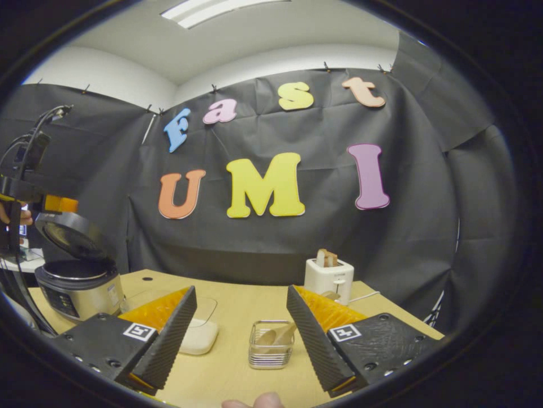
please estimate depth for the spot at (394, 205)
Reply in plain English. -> The camera's distance to the spot at (394, 205) comes out to 66.9 cm.
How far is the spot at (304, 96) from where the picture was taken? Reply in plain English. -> Relative to the camera, the spot at (304, 96) sits at a depth of 88.4 cm.
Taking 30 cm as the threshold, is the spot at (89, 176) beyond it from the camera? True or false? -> true
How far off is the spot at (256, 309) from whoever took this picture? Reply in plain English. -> The estimated depth of the spot at (256, 309) from the camera is 50.7 cm.
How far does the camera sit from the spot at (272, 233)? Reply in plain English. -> Looking through the camera, the spot at (272, 233) is about 77.4 cm away.
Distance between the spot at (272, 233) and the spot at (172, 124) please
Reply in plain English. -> distance from the spot at (272, 233) to the spot at (172, 124) is roughly 117.0 cm
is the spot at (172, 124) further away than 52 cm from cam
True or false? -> true
